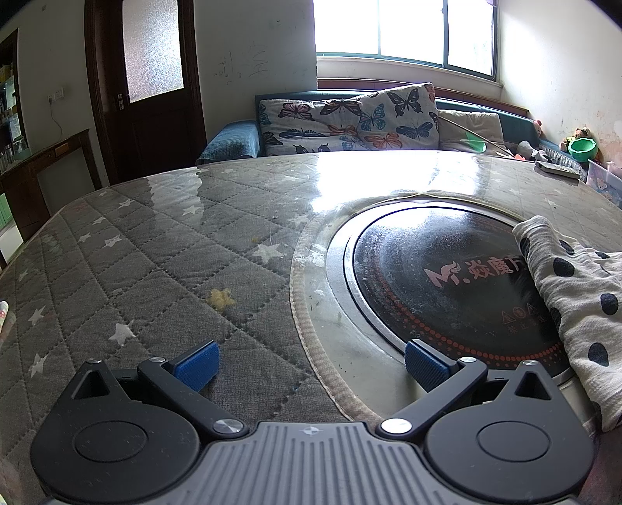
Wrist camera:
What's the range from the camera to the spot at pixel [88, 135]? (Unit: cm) Somewhere near 147.5 centimeters.
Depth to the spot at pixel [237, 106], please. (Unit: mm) Depth: 1609 millimeters.
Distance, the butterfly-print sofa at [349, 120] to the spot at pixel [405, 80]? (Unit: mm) Straight line: 1099 millimeters.
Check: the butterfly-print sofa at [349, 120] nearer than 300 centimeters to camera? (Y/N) Y
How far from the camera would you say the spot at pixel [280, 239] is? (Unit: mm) 251 millimeters.
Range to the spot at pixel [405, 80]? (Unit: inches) Depth: 78.8 inches.
